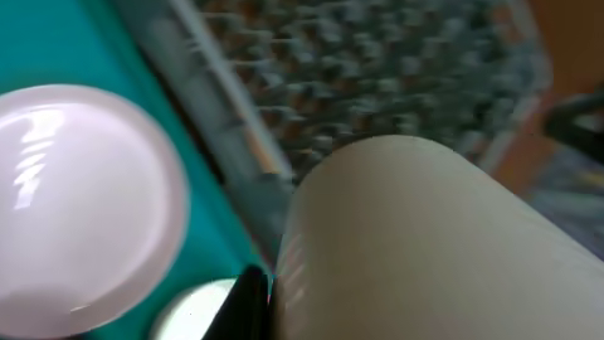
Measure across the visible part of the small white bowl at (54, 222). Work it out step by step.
Real size: about 18.8 cm
Edge pixels: (27, 339), (86, 86)
Size in pixels = sqrt((86 - 27)^2 + (339 - 86)^2) = 260 px
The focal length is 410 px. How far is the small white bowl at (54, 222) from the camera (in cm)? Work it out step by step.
Depth = focal length * real size / size in pixels = 410 * 18.8 / 260 = 29.6 cm
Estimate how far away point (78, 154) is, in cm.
32.8
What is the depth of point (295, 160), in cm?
43.7
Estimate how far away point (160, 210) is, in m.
0.359
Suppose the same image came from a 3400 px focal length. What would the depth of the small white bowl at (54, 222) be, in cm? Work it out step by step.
Depth = focal length * real size / size in pixels = 3400 * 18.8 / 260 = 245.8 cm
